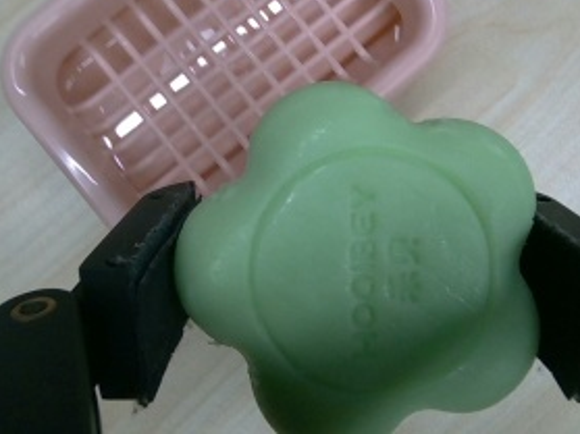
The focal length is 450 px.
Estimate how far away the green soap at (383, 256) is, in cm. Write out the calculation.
Physical size: about 5.7 cm
Endpoints: (177, 263), (518, 253)
Size in the image = sqrt((518 - 177)^2 + (263 - 253)^2) = 341 px
Depth = focal length * physical size / size in the image = 450 * 5.7 / 341 = 7.5 cm
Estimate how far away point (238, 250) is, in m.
0.07
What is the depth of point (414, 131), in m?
0.07
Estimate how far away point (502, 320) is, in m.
0.08
